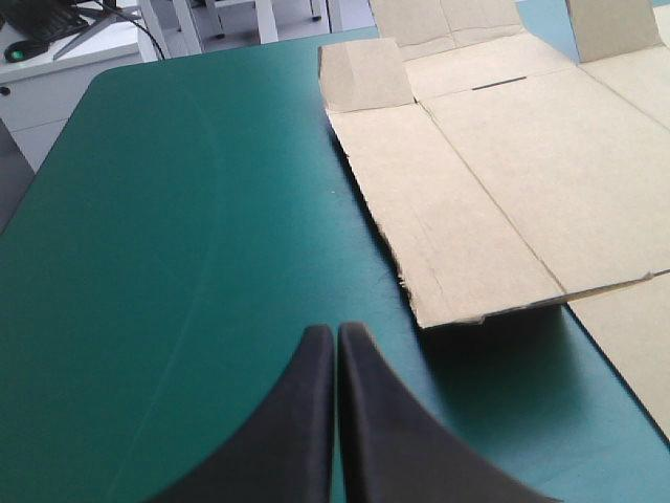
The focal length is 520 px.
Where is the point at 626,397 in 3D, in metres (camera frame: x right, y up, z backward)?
(0.159, -0.092, -0.281)

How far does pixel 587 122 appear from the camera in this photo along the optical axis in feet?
1.55

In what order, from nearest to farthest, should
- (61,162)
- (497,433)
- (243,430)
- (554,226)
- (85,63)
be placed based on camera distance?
(243,430) → (497,433) → (554,226) → (61,162) → (85,63)

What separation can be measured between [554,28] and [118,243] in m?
0.54

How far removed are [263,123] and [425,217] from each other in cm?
23.2

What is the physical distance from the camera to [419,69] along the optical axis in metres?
0.60

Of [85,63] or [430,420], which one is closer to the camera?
[430,420]

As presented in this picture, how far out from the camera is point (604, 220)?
0.38 meters

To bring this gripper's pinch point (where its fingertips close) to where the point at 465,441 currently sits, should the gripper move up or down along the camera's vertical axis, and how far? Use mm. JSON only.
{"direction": "down", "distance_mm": 83}

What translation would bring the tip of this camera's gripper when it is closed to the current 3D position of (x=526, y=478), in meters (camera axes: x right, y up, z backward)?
(0.095, -0.094, -0.139)

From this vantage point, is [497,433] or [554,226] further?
[554,226]

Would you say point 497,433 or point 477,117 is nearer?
point 497,433

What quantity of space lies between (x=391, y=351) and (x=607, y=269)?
155mm

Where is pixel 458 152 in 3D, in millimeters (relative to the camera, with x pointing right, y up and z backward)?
(115, 66, -468)

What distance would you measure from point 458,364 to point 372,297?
0.246 feet

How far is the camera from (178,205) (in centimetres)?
46.7

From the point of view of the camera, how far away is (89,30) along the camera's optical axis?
1.46 meters

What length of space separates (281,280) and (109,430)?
0.472 ft

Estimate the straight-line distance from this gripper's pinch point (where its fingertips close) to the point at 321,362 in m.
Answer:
0.02

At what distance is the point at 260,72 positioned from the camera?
25.51 inches

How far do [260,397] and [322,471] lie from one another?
261mm

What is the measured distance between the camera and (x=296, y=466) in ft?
0.21

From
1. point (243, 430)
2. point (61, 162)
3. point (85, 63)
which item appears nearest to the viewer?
point (243, 430)

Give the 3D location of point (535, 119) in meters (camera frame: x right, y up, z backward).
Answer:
(0.191, 0.099, -0.487)

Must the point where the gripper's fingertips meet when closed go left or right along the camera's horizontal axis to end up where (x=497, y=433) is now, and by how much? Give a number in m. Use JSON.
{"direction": "right", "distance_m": 0.087}

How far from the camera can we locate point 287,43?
70.2cm

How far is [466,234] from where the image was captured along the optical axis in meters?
0.39
